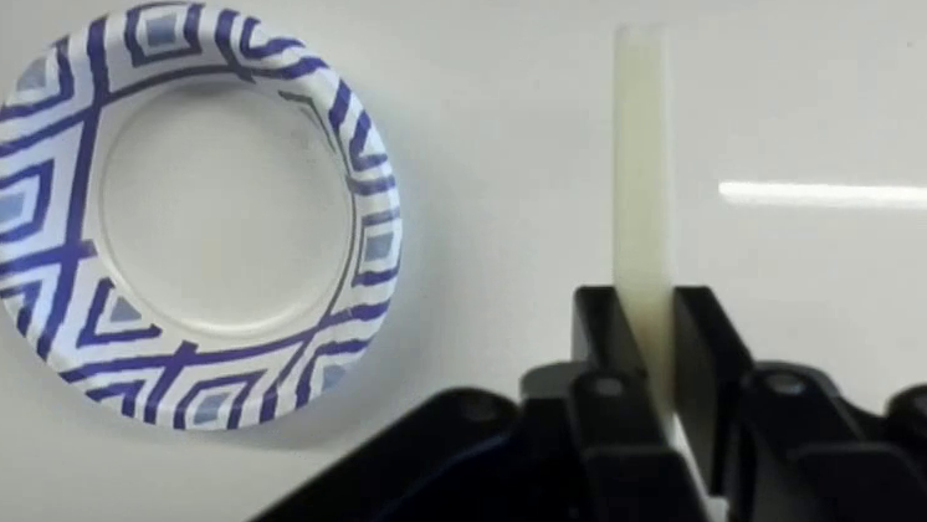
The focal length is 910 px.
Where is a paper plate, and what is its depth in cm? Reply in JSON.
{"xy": [189, 211], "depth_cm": 34.8}
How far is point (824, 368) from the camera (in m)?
0.34
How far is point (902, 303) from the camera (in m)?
0.33
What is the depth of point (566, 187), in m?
0.34
